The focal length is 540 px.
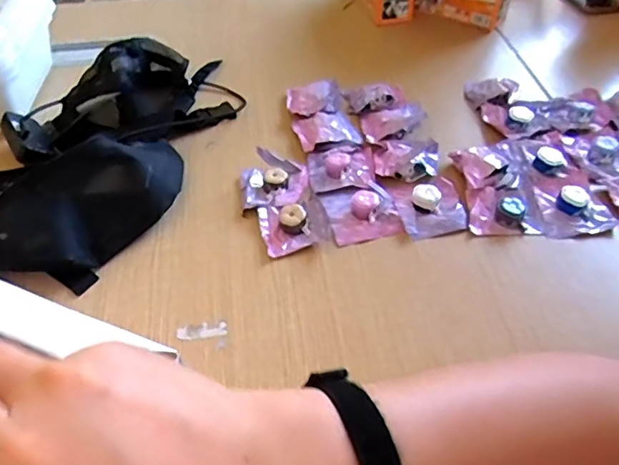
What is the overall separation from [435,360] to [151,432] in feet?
1.280

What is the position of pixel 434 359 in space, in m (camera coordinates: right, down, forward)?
(0.126, 0.128, 0.542)

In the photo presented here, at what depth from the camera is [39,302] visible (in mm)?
375

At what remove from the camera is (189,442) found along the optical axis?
8.25 inches

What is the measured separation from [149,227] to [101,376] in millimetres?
476

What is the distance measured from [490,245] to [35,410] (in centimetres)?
54.0

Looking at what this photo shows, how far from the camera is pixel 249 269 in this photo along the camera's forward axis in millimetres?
621

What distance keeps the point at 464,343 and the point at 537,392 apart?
25.9 cm

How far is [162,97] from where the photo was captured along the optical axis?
2.778 ft

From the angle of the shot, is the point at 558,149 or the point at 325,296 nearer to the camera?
the point at 325,296

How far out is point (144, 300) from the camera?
23.54 inches

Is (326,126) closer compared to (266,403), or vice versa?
(266,403)

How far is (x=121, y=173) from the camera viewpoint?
657 millimetres

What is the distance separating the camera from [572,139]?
0.736m

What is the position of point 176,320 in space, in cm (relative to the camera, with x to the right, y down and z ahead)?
(-14.3, 9.4, 57.8)

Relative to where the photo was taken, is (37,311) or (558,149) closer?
(37,311)

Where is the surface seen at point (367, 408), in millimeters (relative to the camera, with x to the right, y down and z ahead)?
(27, 84, 256)

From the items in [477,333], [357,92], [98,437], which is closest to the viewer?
[98,437]

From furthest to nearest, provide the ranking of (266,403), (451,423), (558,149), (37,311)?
1. (558,149)
2. (37,311)
3. (451,423)
4. (266,403)

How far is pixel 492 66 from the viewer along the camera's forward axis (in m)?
0.924

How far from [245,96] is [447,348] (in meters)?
0.511

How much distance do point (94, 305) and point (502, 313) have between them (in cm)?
44.3

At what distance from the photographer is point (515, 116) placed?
765 mm
